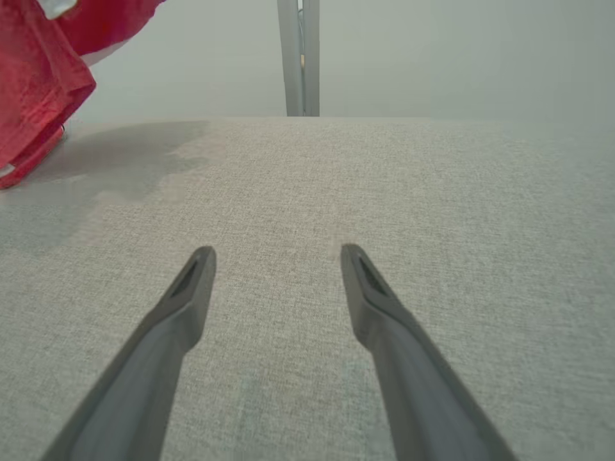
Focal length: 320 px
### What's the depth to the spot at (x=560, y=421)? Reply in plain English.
The z-distance from the camera to the spot at (x=560, y=421) is 134 millimetres.

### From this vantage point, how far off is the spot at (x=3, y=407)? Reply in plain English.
The spot at (x=3, y=407) lies at roughly 137 millimetres from the camera.

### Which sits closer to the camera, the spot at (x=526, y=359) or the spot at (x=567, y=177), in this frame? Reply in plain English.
Between the spot at (x=567, y=177) and the spot at (x=526, y=359), the nearer to the camera turns out to be the spot at (x=526, y=359).

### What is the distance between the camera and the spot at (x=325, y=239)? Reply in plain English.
From the viewpoint of this photo, the spot at (x=325, y=239) is 209 millimetres away.

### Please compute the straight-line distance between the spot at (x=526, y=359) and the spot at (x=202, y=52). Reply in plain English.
The actual distance between the spot at (x=526, y=359) and the spot at (x=202, y=52) is close to 723 millimetres.

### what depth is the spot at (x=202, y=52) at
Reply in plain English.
The picture puts the spot at (x=202, y=52) at a depth of 636 millimetres.

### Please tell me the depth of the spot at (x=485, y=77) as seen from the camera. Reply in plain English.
The camera sees the spot at (x=485, y=77) at a depth of 601 millimetres.

